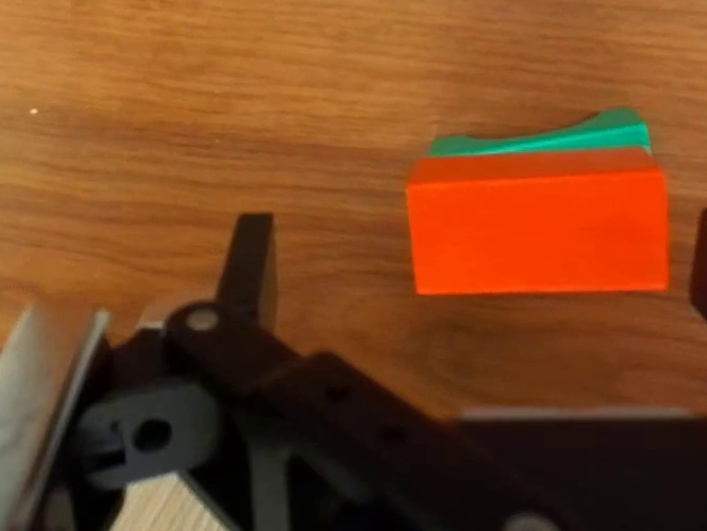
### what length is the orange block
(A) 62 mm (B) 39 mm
A

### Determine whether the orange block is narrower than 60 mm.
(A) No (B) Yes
B

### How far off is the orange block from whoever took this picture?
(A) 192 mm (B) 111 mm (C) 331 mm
A

